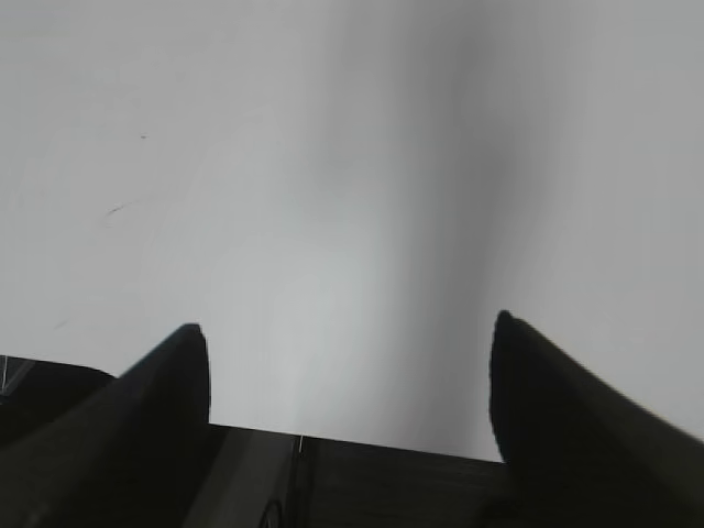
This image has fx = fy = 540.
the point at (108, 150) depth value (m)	0.322
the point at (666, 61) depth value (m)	0.319
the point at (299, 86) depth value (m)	0.320
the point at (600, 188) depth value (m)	0.325
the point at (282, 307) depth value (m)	0.330
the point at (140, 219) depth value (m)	0.325
